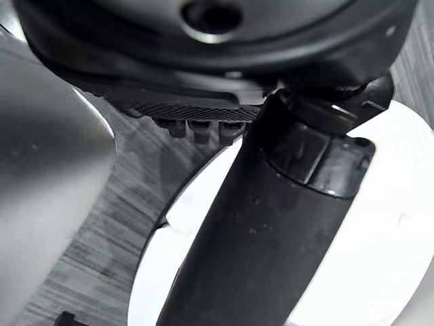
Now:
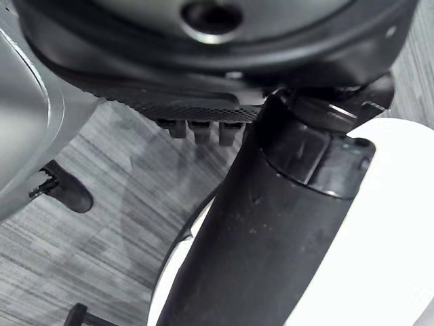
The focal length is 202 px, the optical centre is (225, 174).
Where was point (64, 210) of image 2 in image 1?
hidden
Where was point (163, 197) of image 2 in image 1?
[146, 196]
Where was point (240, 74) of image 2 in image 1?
on the gripper
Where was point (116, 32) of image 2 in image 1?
on the gripper
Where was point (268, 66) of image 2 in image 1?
on the gripper
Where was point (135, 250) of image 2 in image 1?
[121, 252]
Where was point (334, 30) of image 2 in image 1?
on the gripper
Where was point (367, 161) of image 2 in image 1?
on the gripper
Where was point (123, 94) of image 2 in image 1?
on the gripper
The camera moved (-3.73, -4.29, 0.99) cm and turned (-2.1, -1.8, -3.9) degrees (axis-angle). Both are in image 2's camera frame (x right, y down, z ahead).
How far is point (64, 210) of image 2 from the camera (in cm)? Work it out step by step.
Same point in image 1: hidden, so can't triangulate
Estimated depth ≈ 55.6 cm
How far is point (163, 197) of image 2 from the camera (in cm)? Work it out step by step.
Same point in image 1: (146, 196)
Lens distortion: small
Corrected for the turn = (146, 196) rotated by (2.1, 1.8, 3.9) degrees = (152, 183)
Parallax in y = 183 − 197 = -14 px
Pixels from centre = 183 − 174 = 9 px
Depth = (focal length × move down − pixels from centre × move ahead) / parallax = (202 × (-4.29) − 9 × 0.99) / (-14) = (-866.58 − 8.91) / (-14) = -875.49 / (-14) = 62.5 cm
